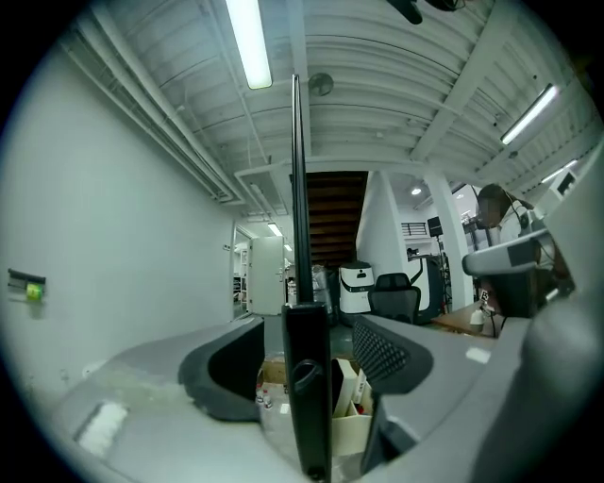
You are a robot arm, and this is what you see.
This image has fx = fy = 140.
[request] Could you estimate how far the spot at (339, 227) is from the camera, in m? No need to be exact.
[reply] 2.8
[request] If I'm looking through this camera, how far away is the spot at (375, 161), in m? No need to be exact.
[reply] 1.6
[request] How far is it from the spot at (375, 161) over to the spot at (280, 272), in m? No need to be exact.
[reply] 2.9
